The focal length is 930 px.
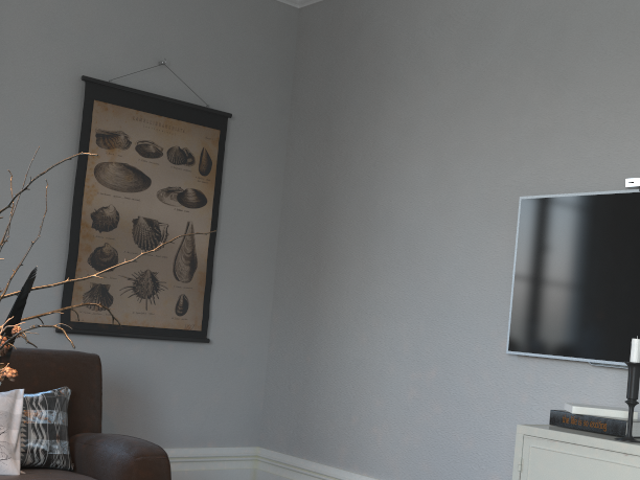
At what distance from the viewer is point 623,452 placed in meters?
2.58

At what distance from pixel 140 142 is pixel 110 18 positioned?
569 millimetres

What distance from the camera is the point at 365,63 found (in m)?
4.48

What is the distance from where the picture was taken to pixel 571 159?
3.49 meters

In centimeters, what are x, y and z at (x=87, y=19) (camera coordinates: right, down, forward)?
(-103, -98, 419)

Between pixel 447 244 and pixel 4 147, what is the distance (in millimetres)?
1908

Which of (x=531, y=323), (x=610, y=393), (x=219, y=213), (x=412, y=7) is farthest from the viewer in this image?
(x=219, y=213)

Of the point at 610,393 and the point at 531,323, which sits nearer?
the point at 610,393

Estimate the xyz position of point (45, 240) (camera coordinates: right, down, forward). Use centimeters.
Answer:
(-120, 0, 404)

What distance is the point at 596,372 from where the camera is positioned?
3275 millimetres

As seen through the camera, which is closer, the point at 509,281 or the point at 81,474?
the point at 81,474

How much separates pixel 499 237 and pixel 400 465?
1.08 metres

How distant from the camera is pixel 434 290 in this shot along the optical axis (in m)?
3.93

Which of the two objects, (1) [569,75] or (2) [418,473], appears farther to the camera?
(2) [418,473]

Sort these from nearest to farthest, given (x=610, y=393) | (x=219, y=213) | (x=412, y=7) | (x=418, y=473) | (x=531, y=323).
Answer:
(x=610, y=393), (x=531, y=323), (x=418, y=473), (x=412, y=7), (x=219, y=213)

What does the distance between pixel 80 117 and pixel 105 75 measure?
0.23 m

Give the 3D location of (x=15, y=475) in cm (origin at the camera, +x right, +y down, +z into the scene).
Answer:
(-98, 76, 294)

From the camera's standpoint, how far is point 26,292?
181cm

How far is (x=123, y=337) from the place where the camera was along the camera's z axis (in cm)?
422

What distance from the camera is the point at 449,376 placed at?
12.5 feet

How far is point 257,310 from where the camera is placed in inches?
187

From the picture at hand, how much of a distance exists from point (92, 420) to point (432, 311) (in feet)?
4.80

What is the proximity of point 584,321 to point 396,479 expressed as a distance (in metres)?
1.16
